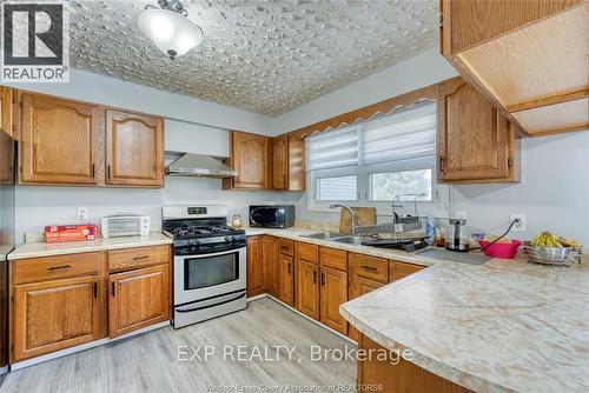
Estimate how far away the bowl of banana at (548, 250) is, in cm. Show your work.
Endpoints: (522, 245), (581, 253)
Physical size ≈ 32.1 cm
Size in pixels = √((581 - 522)² + (253 - 245)²) = 60 px
Focal length ≈ 260 px
Depth = focal length × physical size / size in pixels = 260 × 32.1 / 60 = 139.1 cm
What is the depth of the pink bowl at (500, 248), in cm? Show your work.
Endpoints: (479, 244), (521, 244)
Physical size ≈ 26.3 cm
Size in pixels = 521 - 479 = 42 px
Depth = focal length × physical size / size in pixels = 260 × 26.3 / 42 = 162.8 cm
